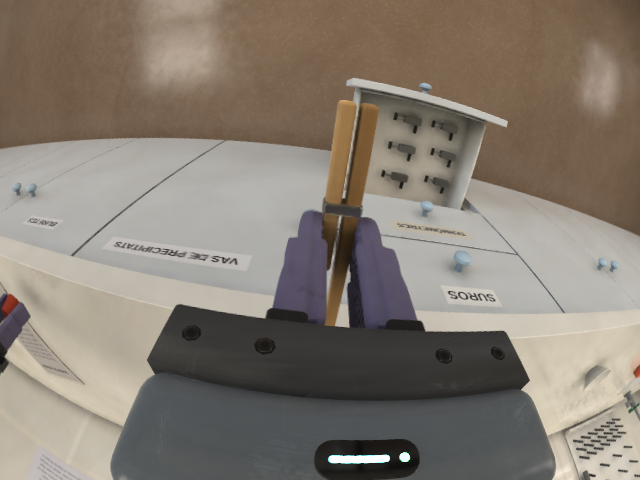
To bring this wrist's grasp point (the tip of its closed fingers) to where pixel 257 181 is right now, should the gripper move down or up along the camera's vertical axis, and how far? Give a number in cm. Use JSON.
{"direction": "up", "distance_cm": 13.4}

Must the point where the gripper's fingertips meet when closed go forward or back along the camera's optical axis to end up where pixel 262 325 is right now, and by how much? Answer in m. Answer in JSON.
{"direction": "back", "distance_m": 0.089}

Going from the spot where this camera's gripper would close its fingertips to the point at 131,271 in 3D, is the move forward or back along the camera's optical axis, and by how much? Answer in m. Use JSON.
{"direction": "forward", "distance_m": 0.132}

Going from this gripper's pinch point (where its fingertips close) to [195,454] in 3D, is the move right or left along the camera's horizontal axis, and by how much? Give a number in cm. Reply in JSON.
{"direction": "left", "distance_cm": 3.0}

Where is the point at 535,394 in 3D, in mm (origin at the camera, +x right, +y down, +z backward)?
(418, 300, -373)

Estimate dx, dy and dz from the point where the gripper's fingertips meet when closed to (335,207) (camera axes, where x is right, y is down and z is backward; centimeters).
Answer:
(-0.1, -1.4, 2.0)

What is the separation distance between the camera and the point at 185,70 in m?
0.939

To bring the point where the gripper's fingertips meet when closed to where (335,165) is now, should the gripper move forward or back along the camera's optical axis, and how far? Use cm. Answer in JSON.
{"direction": "back", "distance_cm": 2.9}

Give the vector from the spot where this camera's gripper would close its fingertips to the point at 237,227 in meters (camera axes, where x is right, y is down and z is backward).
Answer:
(-0.144, -0.019, -0.292)

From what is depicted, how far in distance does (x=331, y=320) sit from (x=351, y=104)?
12.7 cm

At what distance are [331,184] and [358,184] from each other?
0.013 m

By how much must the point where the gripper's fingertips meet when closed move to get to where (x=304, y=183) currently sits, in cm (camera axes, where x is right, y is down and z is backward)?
(-4.6, -13.2, -50.5)

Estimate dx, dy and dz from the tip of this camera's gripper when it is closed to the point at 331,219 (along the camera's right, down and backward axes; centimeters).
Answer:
(-0.3, -0.8, 1.5)

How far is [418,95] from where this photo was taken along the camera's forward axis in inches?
21.14

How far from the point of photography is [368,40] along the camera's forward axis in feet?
2.896

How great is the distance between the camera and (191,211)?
47.2 cm

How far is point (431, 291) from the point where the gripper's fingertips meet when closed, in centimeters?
27.0

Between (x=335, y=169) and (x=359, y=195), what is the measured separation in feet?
0.056

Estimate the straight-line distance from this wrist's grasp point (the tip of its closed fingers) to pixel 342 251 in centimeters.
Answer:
1.0

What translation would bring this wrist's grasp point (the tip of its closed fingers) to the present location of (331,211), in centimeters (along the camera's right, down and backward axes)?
(-0.3, -1.2, 1.8)
